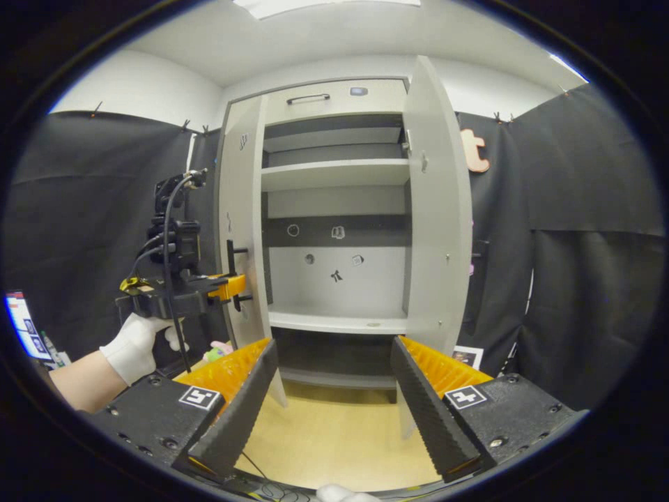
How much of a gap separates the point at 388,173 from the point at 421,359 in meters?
0.549

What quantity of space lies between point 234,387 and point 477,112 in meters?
1.616

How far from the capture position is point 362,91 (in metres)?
0.454

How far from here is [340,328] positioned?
22.30 inches

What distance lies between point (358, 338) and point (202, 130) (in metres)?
1.580

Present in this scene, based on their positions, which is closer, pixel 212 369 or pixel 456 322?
pixel 212 369

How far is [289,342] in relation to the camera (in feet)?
2.771

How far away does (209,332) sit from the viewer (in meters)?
1.100

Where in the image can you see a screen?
(26,328)

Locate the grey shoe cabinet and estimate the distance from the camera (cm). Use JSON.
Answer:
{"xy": [336, 174], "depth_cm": 57.8}

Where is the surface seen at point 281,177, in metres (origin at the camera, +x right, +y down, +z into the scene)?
(-0.145, -0.232, 0.579)

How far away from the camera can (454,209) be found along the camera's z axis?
227 millimetres

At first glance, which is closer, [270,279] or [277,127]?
[277,127]

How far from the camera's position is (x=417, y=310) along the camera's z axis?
1.361 ft

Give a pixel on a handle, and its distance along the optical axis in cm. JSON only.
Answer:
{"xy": [308, 98], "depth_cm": 48.2}

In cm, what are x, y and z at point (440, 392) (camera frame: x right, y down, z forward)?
(4.9, 7.3, 7.4)

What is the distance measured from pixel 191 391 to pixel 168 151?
134.7cm

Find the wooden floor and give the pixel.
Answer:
(336, 432)

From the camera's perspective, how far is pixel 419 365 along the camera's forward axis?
0.104m

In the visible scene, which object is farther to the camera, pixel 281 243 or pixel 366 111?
pixel 281 243

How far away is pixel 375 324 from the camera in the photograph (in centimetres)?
58.3
